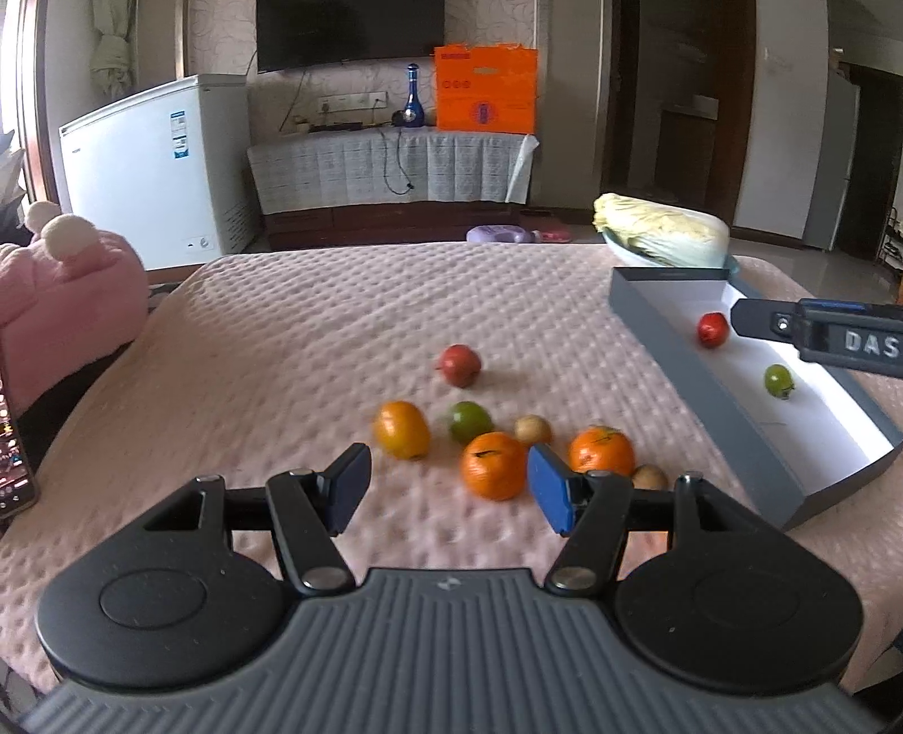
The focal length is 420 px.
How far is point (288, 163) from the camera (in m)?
1.60
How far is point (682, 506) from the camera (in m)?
0.08
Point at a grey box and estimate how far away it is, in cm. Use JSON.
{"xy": [782, 498], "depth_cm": 18.5}
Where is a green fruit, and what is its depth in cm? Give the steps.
Position in the image: (472, 422)
Edge pixels: (450, 430), (486, 411)
Size in the image = √((486 - 450)² + (430 - 411)²) = 41 px
Actual size ≈ 2.6 cm
Distance from the camera = focal length × actual size / size in the image = 420 × 2.6 / 41 = 26.6 cm
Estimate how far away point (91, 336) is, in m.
0.28
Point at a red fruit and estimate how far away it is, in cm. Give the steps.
Position in the image: (459, 363)
Edge pixels: (444, 350), (474, 380)
Size in the image = √((474 - 444)² + (380 - 350)²) = 42 px
Actual size ≈ 3.1 cm
Distance from the camera = focal length × actual size / size in the image = 420 × 3.1 / 42 = 31.0 cm
